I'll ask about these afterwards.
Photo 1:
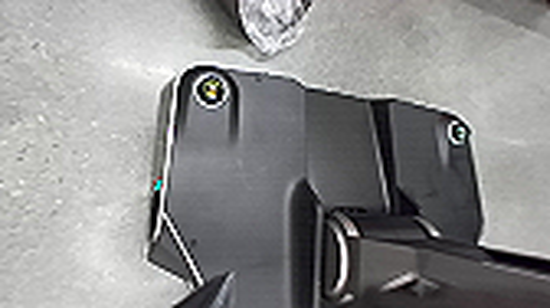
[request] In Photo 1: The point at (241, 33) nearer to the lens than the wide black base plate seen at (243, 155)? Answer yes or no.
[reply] No
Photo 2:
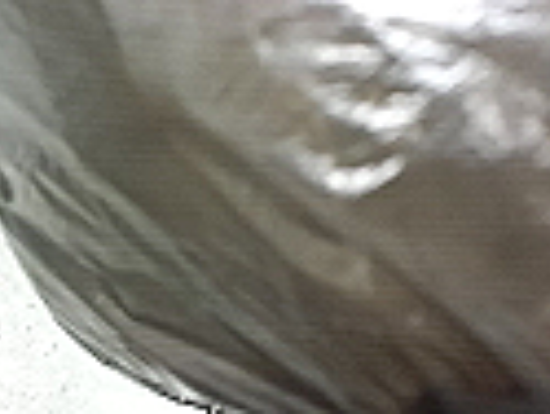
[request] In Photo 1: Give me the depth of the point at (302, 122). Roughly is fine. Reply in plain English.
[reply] It's roughly 53 cm from the lens.
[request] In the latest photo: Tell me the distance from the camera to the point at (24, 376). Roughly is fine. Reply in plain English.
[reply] Depth: 57 cm.
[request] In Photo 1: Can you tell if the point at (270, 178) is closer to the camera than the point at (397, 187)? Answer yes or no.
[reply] Yes
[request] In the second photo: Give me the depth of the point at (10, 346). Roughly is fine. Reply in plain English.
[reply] The depth is 56 cm.
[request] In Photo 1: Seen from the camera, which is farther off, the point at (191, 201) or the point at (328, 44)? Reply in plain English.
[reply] The point at (328, 44) is the farther one.
